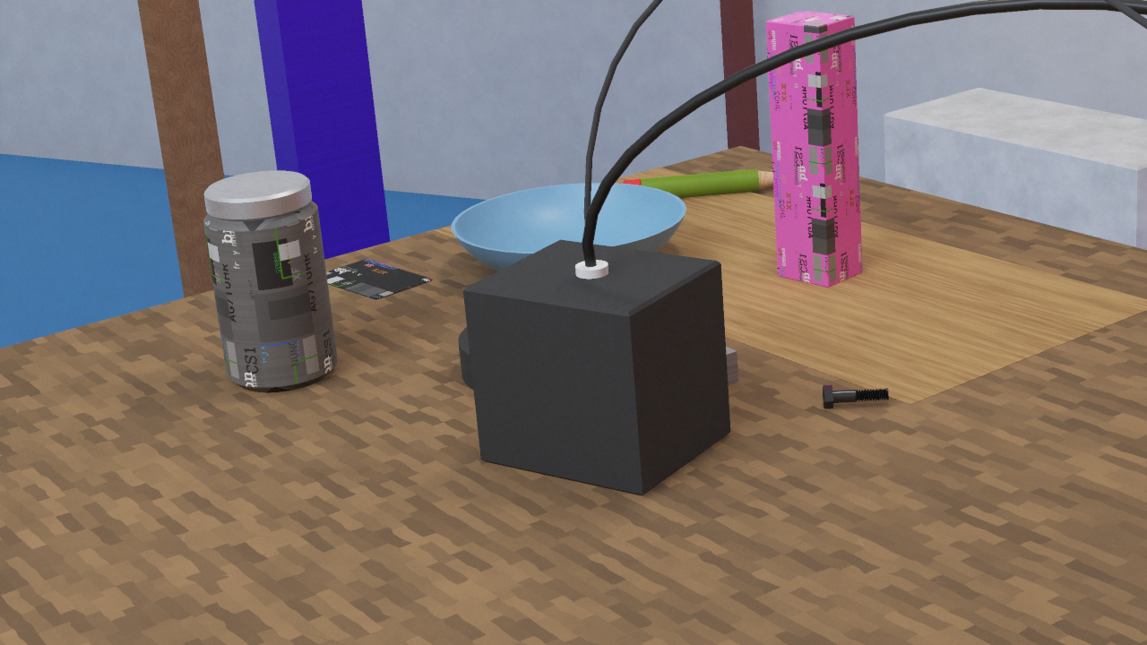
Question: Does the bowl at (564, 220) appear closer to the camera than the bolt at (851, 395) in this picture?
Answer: no

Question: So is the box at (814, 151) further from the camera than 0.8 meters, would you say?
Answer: yes

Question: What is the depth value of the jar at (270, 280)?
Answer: around 1.24 meters

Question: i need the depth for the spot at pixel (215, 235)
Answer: around 1.24 meters

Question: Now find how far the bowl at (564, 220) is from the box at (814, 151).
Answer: around 0.25 meters

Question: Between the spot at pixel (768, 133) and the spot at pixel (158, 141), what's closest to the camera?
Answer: the spot at pixel (768, 133)

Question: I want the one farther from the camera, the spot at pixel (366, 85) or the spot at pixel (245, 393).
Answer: the spot at pixel (366, 85)

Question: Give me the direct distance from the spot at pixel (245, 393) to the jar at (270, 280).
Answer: around 0.08 meters

